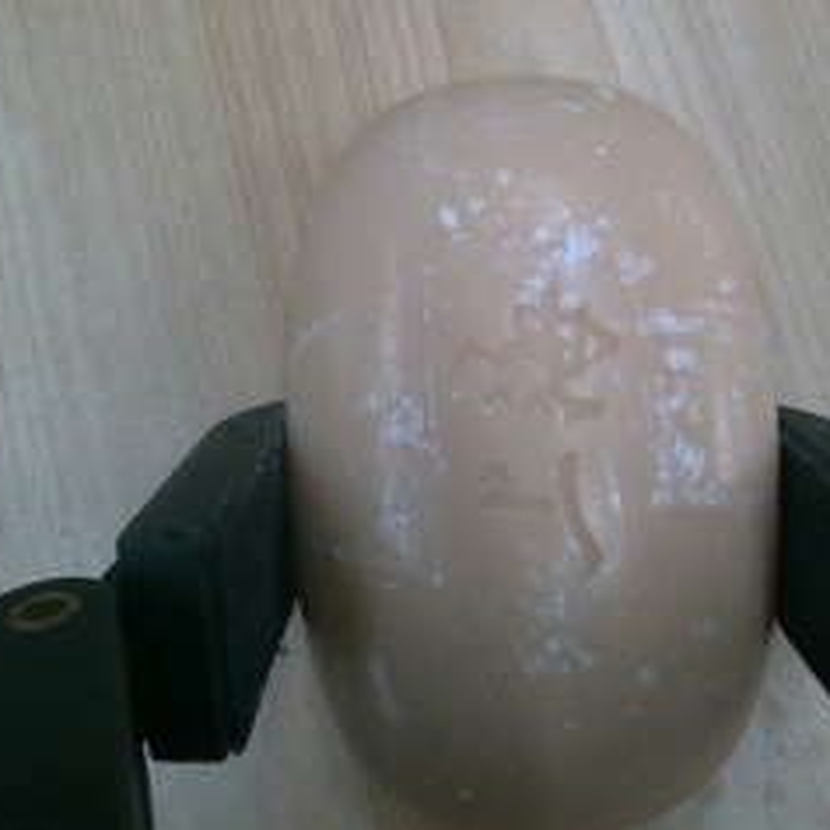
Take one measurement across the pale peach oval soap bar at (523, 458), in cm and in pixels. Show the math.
Physical size ≈ 4.9 cm
Opposite edges: (291, 470), (774, 446)
Apparent size = √((774 - 291)² + (470 - 446)²) = 484 px
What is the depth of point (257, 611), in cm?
7.6
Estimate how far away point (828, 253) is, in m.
0.108
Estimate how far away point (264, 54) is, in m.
0.111
